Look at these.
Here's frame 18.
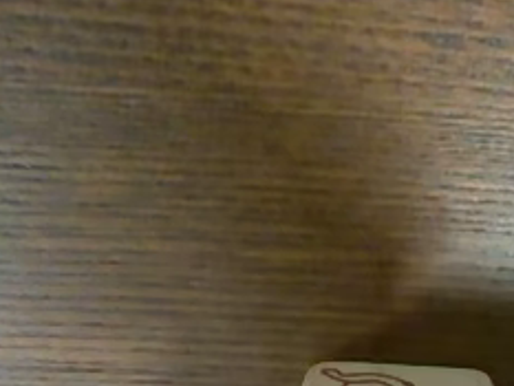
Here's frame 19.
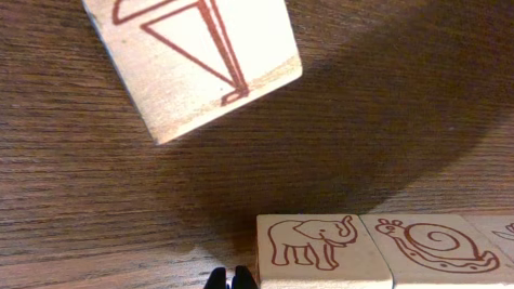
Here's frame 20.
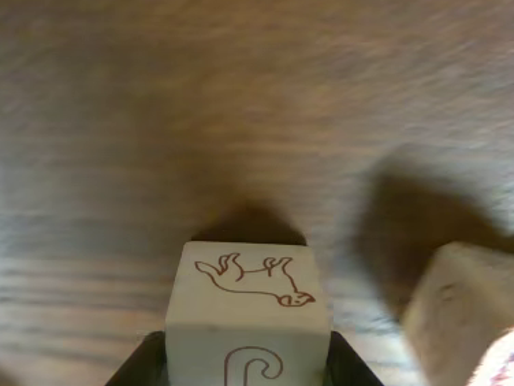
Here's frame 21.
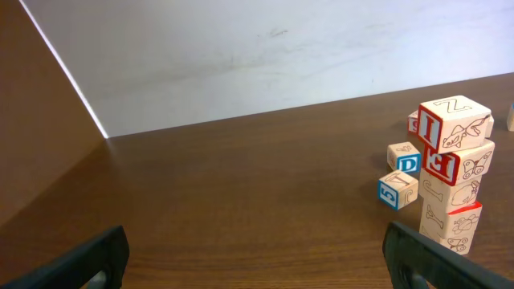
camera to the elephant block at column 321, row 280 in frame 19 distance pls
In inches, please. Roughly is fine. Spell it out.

Three inches.

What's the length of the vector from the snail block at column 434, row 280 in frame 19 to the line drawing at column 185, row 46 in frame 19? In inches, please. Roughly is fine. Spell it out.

Three inches.

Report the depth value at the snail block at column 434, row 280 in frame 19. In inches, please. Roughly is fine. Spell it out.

Three inches.

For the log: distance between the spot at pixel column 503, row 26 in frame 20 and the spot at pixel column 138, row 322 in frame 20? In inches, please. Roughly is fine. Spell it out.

Four inches.

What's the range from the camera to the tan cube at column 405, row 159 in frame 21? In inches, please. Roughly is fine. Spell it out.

Thirteen inches.

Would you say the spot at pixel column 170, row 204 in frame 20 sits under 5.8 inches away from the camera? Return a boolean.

True

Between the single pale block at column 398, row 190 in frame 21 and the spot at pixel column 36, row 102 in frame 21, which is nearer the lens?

The single pale block at column 398, row 190 in frame 21.

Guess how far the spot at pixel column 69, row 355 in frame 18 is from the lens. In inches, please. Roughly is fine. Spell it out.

Five inches.

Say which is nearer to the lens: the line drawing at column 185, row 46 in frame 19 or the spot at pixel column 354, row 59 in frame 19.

The line drawing at column 185, row 46 in frame 19.

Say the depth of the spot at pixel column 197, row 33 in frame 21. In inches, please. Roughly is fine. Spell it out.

Twenty-two inches.

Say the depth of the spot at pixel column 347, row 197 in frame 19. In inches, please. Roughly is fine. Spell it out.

Five inches.

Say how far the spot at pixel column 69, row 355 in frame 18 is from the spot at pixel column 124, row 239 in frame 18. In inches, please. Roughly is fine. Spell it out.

One inch.

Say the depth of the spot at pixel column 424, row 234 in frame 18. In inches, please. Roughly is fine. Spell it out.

Four inches.

